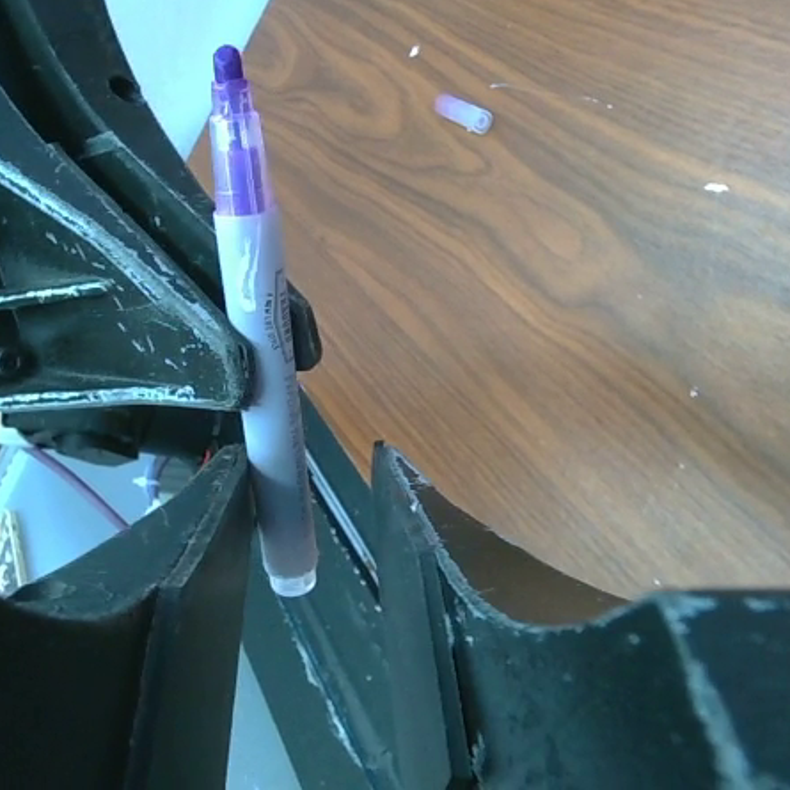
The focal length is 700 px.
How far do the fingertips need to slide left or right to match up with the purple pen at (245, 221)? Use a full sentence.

Compared with the fingertips, the purple pen at (245, 221) sits off to the side by 0.4 inches left.

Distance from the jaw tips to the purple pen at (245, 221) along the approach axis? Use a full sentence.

Depth-wise, along the approach, the purple pen at (245, 221) lies in front of the fingers by 0.4 inches.

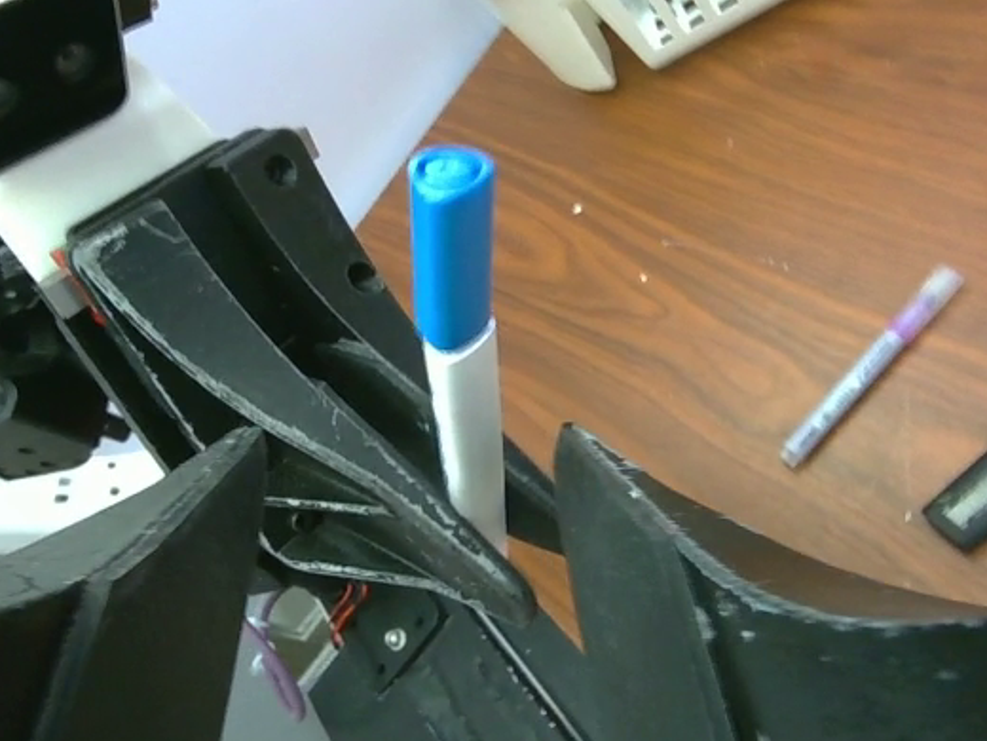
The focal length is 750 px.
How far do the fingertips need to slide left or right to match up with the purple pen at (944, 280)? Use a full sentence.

Compared with the fingertips, the purple pen sits off to the side by 10.0 inches right.

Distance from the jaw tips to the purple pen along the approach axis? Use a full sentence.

Depth-wise, along the approach, the purple pen lies in front of the fingers by 6.7 inches.

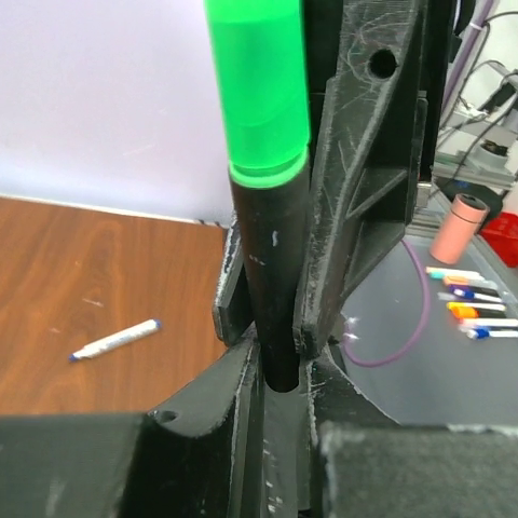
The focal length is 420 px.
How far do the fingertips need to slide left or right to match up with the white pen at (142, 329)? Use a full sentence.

Compared with the fingertips, the white pen at (142, 329) sits off to the side by 7.8 inches left.

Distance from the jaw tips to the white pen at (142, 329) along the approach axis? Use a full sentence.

Depth-wise, along the approach, the white pen at (142, 329) lies in front of the fingers by 8.3 inches.

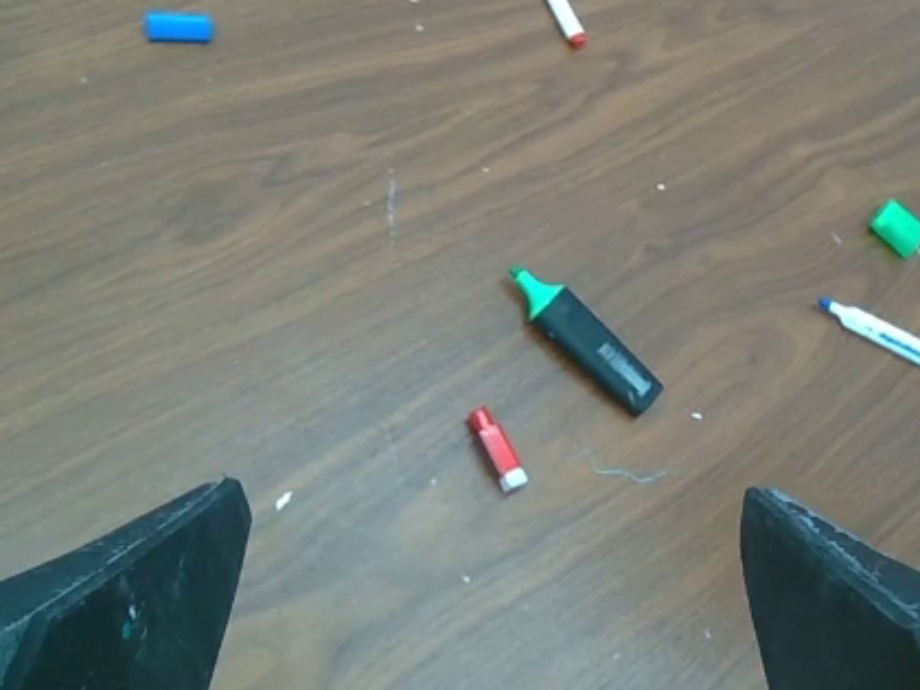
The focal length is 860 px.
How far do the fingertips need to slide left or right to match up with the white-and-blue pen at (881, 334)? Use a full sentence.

Compared with the fingertips, the white-and-blue pen at (881, 334) sits off to the side by 8.4 inches right.

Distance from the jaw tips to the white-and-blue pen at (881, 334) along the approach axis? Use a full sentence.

Depth-wise, along the approach, the white-and-blue pen at (881, 334) lies in front of the fingers by 10.5 inches.

